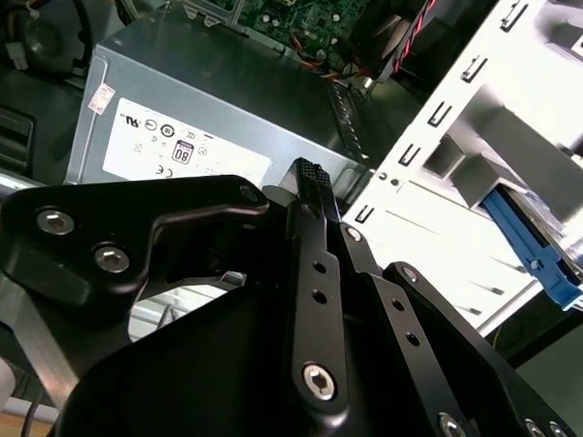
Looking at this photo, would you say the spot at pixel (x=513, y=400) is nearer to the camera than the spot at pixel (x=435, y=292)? yep
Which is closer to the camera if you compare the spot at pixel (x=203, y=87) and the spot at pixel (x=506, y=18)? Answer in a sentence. In the depth comparison of the spot at pixel (x=203, y=87) and the spot at pixel (x=506, y=18), the closer one is the spot at pixel (x=506, y=18).
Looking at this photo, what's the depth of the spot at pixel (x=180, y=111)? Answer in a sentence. The spot at pixel (x=180, y=111) sits 18.8cm from the camera.
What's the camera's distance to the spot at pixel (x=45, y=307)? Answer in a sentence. Seen from the camera, the spot at pixel (x=45, y=307) lies at a depth of 6.8cm.
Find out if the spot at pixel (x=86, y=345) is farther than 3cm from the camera yep
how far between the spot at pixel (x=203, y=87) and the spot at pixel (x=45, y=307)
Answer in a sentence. The segment joining the spot at pixel (x=203, y=87) and the spot at pixel (x=45, y=307) has a length of 14.2cm.
